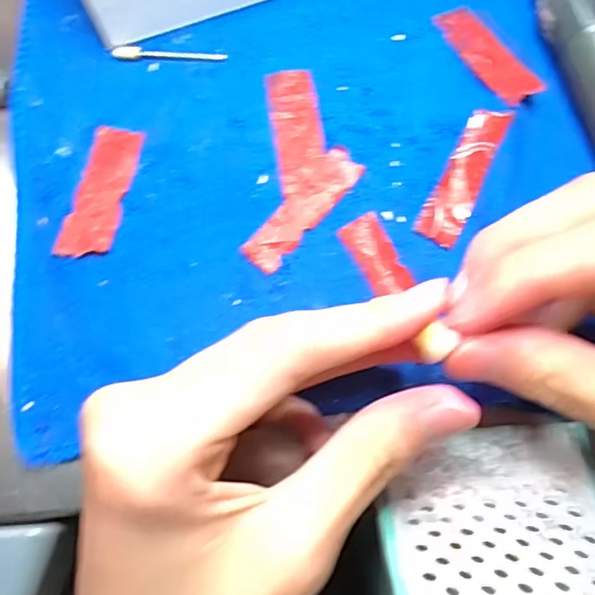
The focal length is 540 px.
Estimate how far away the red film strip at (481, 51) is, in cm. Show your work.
Endpoints: (443, 13), (528, 97)
Real span ≈ 5.1 cm
Apparent span = sqrt((528 - 443)^2 + (97 - 13)^2) = 120 px
Depth = focal length * real span / apparent span = 540 * 5.1 / 120 = 22.9 cm
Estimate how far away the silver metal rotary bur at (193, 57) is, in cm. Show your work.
Endpoints: (110, 53), (227, 55)
Real span ≈ 5.1 cm
Apparent span = sqrt((227 - 110)^2 + (55 - 53)^2) = 117 px
Depth = focal length * real span / apparent span = 540 * 5.1 / 117 = 23.5 cm
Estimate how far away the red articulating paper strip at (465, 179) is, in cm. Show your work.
Endpoints: (498, 111), (431, 240)
Real span ≈ 5.8 cm
Apparent span = sqrt((498 - 431)^2 + (240 - 111)^2) = 145 px
Depth = focal length * real span / apparent span = 540 * 5.8 / 145 = 21.6 cm
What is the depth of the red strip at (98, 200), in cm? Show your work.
Endpoints: (125, 130), (78, 257)
Real span ≈ 5.5 cm
Apparent span = sqrt((125 - 78)^2 + (257 - 130)^2) = 135 px
Depth = focal length * real span / apparent span = 540 * 5.5 / 135 = 22.0 cm
